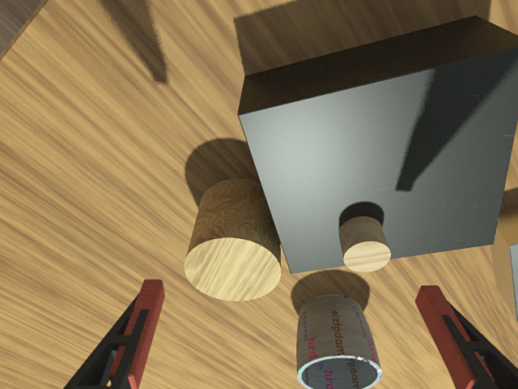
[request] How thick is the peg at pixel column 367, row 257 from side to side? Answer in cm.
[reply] 2
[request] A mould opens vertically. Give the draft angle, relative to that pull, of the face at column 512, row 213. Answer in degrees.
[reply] 0
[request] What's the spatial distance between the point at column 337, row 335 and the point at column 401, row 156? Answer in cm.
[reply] 14
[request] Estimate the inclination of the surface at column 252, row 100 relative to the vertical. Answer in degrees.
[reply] 0
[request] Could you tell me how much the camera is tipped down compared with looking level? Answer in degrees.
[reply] 52
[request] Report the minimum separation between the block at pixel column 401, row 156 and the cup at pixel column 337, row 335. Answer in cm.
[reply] 8
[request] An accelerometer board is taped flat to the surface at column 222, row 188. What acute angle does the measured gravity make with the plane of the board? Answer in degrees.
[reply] 0
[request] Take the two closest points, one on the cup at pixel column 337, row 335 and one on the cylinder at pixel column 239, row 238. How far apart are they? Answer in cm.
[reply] 7
